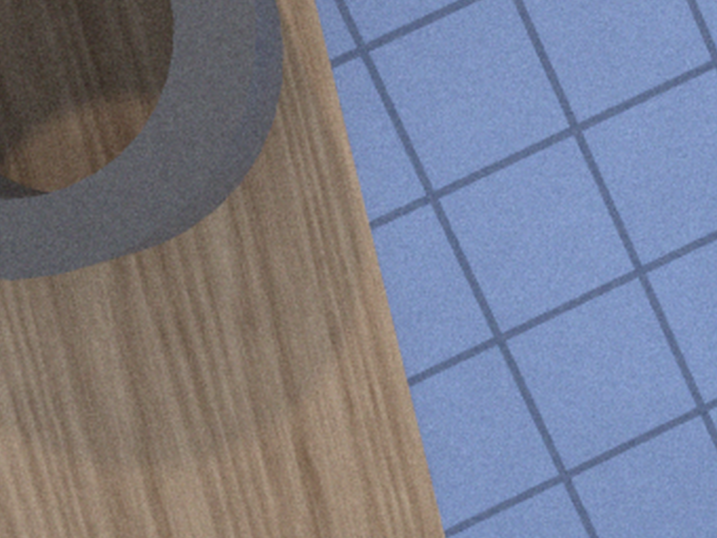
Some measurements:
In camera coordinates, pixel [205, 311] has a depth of 272 mm.
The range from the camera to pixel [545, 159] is 265 mm.
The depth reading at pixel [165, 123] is 219 mm.
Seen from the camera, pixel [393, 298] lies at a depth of 271 mm.
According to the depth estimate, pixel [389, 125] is 266 mm from the camera.
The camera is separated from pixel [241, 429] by 274 mm.
